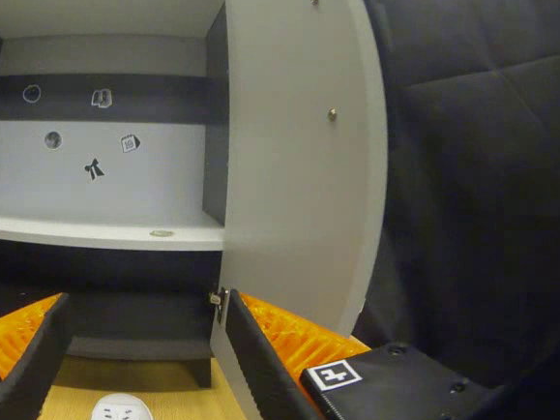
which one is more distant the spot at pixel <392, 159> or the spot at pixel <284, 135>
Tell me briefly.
The spot at pixel <392, 159>, I'd say.
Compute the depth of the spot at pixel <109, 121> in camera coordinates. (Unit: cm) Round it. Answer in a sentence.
The depth is 54 cm.
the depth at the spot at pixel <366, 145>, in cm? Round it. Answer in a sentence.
Its depth is about 16 cm.
